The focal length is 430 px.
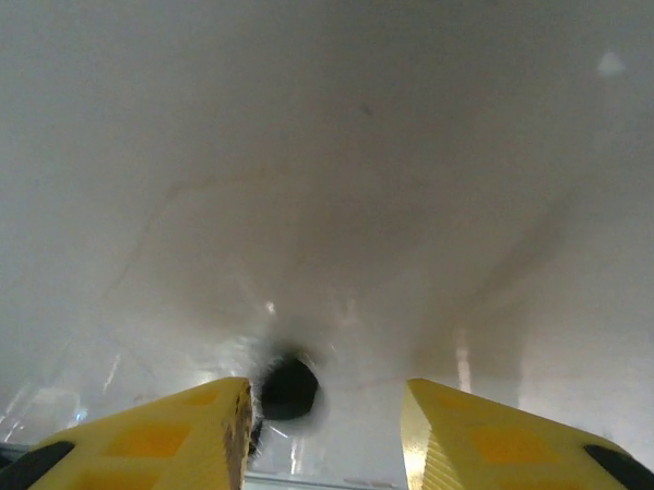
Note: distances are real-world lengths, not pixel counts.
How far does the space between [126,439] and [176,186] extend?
41 mm

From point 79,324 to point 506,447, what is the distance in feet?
0.322

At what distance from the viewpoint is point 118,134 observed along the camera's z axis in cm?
6.0

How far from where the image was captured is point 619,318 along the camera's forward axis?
0.072m

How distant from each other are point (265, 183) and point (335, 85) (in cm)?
1.9

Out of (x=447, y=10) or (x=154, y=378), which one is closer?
(x=447, y=10)

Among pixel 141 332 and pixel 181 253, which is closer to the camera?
pixel 181 253

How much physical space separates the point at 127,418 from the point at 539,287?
0.234 ft

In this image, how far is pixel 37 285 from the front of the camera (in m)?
0.094

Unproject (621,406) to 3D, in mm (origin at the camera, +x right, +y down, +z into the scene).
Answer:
(64, 35, 93)

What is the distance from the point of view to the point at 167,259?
0.080m

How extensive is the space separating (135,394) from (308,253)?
0.096 meters

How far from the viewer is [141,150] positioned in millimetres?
62

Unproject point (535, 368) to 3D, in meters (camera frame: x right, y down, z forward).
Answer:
(0.042, 0.025, 0.087)

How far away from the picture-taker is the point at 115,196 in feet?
0.229

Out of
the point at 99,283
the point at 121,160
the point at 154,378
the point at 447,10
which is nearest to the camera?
the point at 447,10

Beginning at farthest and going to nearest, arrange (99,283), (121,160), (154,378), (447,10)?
(154,378) → (99,283) → (121,160) → (447,10)

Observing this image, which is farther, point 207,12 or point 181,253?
point 181,253

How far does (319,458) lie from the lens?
15.2cm

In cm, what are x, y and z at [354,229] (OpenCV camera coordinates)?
(0.4, -0.2, 6.7)

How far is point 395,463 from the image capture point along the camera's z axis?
0.465 ft

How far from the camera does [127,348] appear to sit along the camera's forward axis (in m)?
0.110

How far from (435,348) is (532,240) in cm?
3.4
